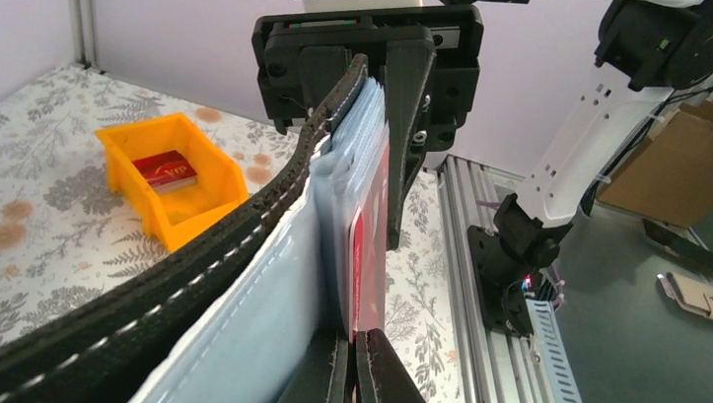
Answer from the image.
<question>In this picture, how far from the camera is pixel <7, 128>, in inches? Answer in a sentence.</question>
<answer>Pixel <7, 128> appears at a camera distance of 22.6 in.</answer>
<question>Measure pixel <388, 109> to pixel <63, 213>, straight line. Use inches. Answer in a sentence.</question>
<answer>Between pixel <388, 109> and pixel <63, 213>, the distance is 19.9 in.</answer>
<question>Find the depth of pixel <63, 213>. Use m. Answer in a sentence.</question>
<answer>From the lens, pixel <63, 213> is about 0.505 m away.</answer>
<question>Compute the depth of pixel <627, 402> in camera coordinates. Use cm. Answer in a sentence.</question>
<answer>Looking through the camera, pixel <627, 402> is about 55.3 cm away.</answer>
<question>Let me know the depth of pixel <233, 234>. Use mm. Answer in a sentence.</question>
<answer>In this image, the depth of pixel <233, 234> is roughly 66 mm.</answer>
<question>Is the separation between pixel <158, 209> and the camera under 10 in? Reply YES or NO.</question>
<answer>NO</answer>
